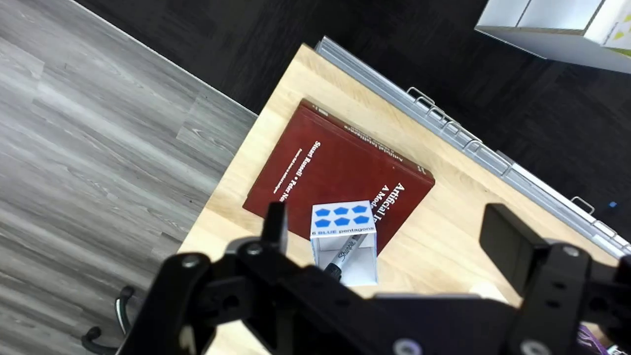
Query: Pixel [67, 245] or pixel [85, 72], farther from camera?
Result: Pixel [67, 245]
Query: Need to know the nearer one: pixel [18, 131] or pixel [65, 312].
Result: Pixel [18, 131]
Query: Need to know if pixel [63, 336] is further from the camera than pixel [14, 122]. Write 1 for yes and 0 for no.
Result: 1
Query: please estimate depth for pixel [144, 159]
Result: Approximately 1.55 m
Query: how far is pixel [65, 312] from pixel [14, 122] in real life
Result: Approximately 1.05 m
